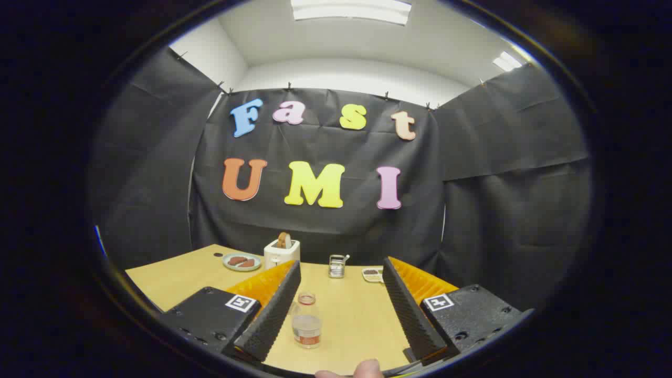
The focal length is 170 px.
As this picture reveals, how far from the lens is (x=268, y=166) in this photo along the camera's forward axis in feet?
3.413

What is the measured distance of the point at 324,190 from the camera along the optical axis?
3.364 ft

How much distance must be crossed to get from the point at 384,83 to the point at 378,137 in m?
0.804

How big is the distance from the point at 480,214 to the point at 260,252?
131.7 cm

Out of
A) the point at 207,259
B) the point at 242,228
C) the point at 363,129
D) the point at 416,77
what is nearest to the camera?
the point at 207,259

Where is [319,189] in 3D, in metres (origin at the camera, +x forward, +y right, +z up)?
(1.024, -0.131, 0.039)

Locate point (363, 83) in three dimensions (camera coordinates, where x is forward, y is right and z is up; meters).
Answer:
(1.265, 0.206, 1.196)

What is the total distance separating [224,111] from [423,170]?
5.756 ft

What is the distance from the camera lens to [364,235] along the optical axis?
3.237ft

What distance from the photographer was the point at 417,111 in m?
1.170

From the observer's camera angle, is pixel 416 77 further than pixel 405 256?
Yes

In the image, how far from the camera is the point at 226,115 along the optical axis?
1100mm

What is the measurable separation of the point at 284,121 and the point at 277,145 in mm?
241

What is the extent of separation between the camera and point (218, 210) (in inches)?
37.51

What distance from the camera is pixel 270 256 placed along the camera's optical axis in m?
0.587

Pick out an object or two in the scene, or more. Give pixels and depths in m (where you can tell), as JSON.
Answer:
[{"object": "plate", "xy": [242, 261], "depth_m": 0.697}, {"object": "white toaster", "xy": [281, 252], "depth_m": 0.602}, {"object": "small white dish", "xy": [372, 274], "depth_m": 0.699}, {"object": "wooden table", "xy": [351, 315], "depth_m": 0.398}, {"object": "small clear bottle", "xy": [307, 321]}, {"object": "glass cup", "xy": [336, 265]}]

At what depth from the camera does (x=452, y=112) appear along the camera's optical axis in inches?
37.12

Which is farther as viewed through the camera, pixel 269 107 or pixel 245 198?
pixel 269 107
